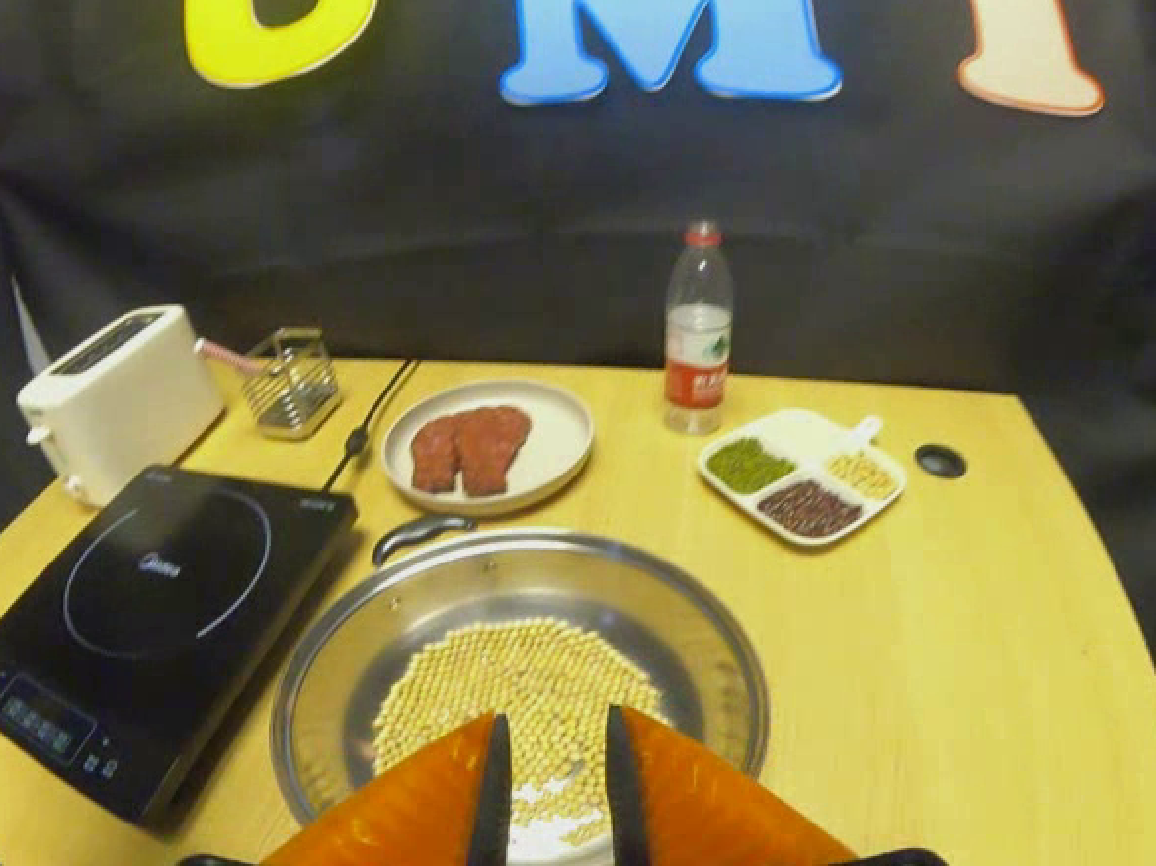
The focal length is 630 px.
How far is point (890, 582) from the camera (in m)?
0.426
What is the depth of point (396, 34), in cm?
54.0
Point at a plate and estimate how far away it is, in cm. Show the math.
Pixel: (548, 461)
Edges: (380, 448), (589, 448)
Span in the image = 589 - 380 = 209 px
True span: about 21.1 cm
Distance from the camera = focal length * true span / span in the image = 630 * 21.1 / 209 = 63.6 cm
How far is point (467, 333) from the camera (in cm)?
77.3
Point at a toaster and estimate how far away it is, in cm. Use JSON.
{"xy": [117, 406], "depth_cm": 55.1}
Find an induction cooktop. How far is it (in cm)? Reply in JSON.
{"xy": [117, 659], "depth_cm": 34.6}
